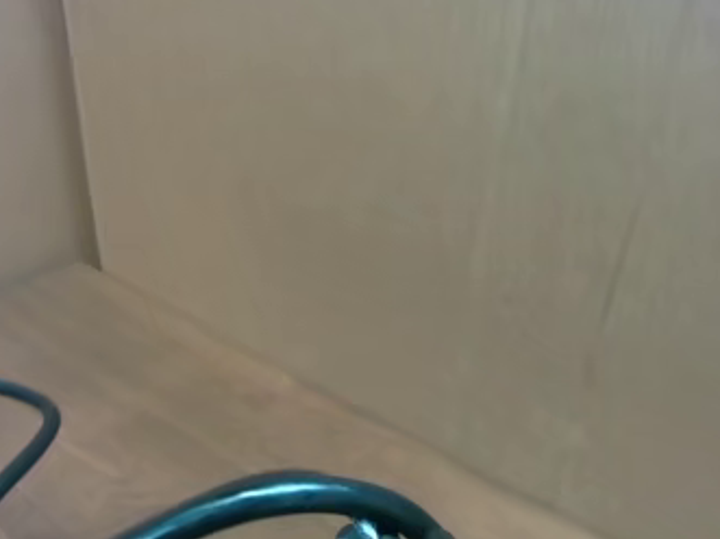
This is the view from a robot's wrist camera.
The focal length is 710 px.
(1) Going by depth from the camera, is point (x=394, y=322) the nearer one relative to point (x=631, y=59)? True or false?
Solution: False.
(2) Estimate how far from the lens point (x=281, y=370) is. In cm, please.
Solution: 98.4 cm.
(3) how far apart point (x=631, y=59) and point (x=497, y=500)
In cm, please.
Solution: 48.3 cm.
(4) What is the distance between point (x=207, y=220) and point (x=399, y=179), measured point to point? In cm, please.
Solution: 34.7 cm.
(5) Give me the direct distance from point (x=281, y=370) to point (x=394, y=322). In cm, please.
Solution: 23.4 cm.
